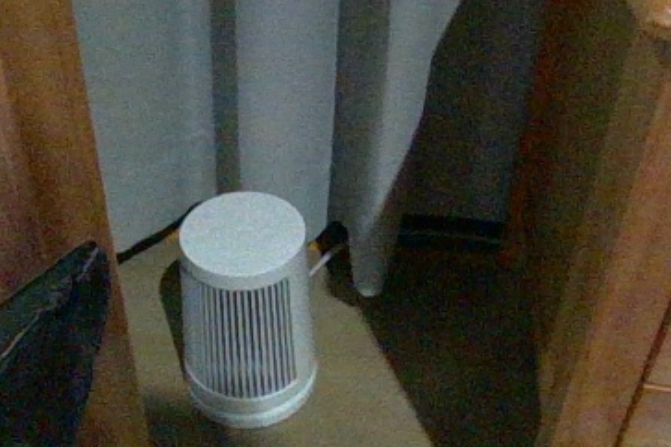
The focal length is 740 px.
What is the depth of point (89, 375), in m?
0.095
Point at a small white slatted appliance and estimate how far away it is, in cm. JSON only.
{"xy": [248, 305], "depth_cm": 66.7}
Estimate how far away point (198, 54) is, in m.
0.770
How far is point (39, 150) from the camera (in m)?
0.303
